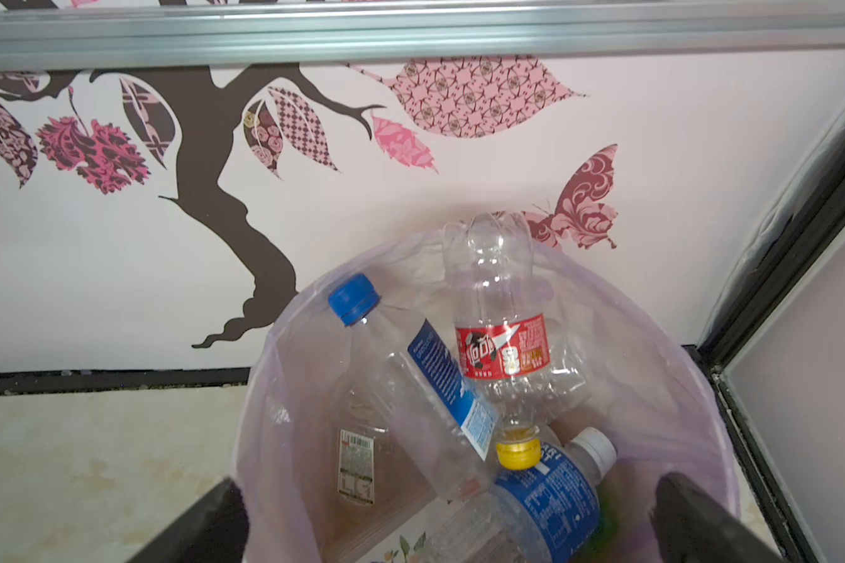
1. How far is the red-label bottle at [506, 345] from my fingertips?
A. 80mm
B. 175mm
B.
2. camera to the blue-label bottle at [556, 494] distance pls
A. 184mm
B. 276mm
B.
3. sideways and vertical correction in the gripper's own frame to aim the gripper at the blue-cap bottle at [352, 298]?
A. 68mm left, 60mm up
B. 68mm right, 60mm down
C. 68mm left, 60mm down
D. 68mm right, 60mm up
C.
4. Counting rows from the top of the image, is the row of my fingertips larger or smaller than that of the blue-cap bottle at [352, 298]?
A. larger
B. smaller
A.
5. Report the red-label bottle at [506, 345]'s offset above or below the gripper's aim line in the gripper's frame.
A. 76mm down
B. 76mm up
A.
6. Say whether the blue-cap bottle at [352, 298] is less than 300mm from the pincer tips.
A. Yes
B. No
A.
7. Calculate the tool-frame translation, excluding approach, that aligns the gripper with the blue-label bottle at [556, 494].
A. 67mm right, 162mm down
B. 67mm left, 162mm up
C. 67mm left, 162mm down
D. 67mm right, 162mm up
A.
